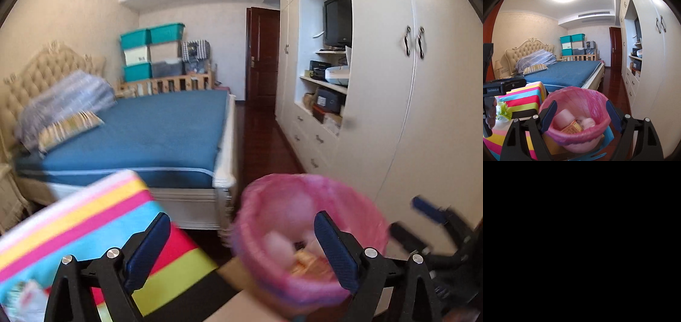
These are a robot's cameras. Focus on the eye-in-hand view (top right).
Measured in 3D, the distance from the pink-lined trash bin near (599, 99) to the blue cover near (569, 72) is 0.89 m.
The camera sees the striped cloth near (524, 99) at a depth of 0.30 m.
The actual distance between pixel (614, 93) and the striped cloth near (524, 99) is close to 1.76 m.
The blue cover near (569, 72) sits 1.12 m from the camera.
Between the pink-lined trash bin near (599, 99) and pixel (520, 53), the one that comes first in depth is the pink-lined trash bin near (599, 99).
The image puts pixel (614, 93) at a depth of 1.68 m.
Comparing pixel (594, 72) with pixel (568, 27), the nearer to the camera is pixel (594, 72).
From the lens, pixel (632, 115) is about 0.80 m away.
